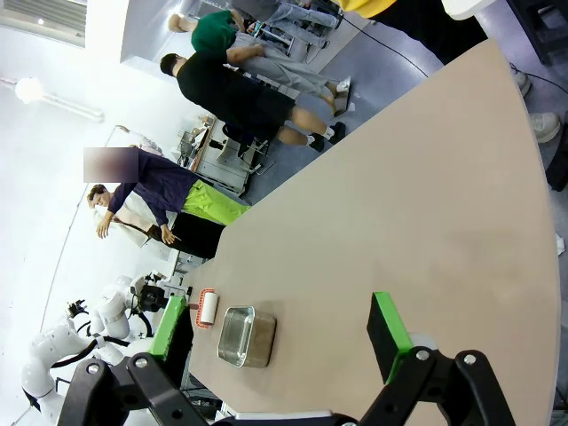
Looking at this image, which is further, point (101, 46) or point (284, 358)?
point (101, 46)

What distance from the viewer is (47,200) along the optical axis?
388.0 centimetres

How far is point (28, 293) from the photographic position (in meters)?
3.59

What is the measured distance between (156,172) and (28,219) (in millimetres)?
3404

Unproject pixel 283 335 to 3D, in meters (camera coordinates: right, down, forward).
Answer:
(-0.002, 0.217, 0.577)

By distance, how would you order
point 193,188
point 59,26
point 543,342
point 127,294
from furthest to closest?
1. point 59,26
2. point 193,188
3. point 127,294
4. point 543,342

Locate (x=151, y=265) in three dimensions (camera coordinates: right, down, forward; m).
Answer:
(-2.002, 0.701, 4.512)

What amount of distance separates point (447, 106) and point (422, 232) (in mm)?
189

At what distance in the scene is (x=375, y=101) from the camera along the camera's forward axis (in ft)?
6.86

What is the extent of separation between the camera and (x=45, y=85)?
361.0 cm

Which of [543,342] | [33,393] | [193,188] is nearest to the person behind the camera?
[543,342]

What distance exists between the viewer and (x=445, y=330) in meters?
0.29

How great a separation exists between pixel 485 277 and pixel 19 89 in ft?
17.19

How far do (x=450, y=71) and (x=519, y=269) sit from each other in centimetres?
32.1

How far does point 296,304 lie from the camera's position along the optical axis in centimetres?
57.6

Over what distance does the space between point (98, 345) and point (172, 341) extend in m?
1.08

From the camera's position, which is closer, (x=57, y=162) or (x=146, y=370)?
(x=146, y=370)

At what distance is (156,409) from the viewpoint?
7.1cm

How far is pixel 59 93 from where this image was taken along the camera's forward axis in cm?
377.9

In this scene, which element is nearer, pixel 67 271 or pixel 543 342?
pixel 543 342

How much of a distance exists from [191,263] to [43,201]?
8.547 feet

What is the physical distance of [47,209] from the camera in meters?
3.87

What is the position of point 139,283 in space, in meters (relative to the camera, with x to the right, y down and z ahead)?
(-0.505, 0.224, 1.028)
